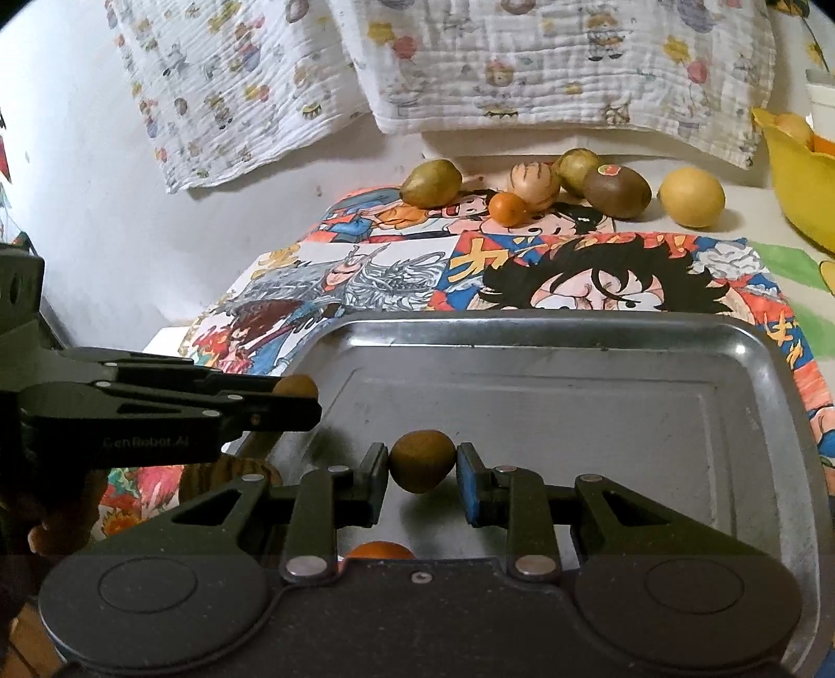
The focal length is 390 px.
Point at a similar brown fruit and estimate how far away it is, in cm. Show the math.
Location: (421, 460)
Edges: (396, 483), (446, 434)
Apparent size = sqrt((446 - 396)^2 + (483 - 434)^2) = 70 px
Physical size: about 2.6 cm
Depth = focal length * physical size / apparent size = 390 * 2.6 / 70 = 14.5 cm
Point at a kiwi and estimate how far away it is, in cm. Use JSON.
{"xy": [617, 192], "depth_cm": 28.7}
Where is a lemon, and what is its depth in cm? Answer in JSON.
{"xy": [690, 197], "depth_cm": 24.9}
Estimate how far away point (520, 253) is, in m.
0.31
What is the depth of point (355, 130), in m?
0.46
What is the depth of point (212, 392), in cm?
19.3
